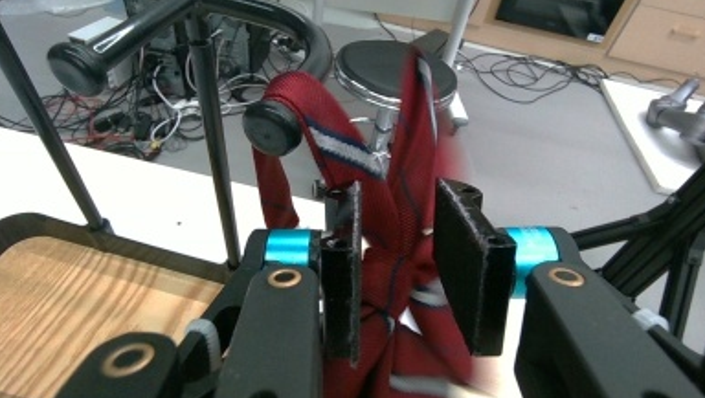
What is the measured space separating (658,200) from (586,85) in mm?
877

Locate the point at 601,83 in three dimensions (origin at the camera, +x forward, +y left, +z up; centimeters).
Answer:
(204.7, -129.7, 60.3)

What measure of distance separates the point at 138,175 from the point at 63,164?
13.5cm

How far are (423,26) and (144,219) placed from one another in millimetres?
2271

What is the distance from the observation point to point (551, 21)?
6.948ft

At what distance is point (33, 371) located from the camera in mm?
203

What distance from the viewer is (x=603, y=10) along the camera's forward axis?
2.031 metres

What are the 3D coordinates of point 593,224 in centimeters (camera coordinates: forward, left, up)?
(131.8, -80.9, -8.6)

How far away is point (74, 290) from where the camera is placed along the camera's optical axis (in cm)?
23.5

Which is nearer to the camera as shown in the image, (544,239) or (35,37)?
(544,239)

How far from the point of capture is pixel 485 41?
7.284ft

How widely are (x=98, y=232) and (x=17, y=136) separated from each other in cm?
18.4

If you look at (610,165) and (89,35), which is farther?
(610,165)

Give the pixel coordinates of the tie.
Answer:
(401,208)

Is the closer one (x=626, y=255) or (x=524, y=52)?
(x=626, y=255)

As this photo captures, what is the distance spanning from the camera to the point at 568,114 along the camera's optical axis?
71.59 inches

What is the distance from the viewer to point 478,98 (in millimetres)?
1808

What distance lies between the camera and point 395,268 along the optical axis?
0.133 meters
